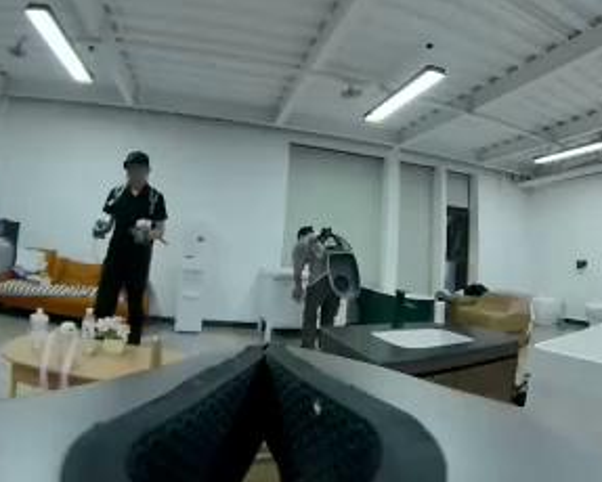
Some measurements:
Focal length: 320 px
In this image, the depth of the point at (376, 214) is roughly 4.64 m.
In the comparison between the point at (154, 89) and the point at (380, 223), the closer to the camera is the point at (154, 89).
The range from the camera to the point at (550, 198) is 4.54 m.
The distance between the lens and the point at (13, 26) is 1.86 m.
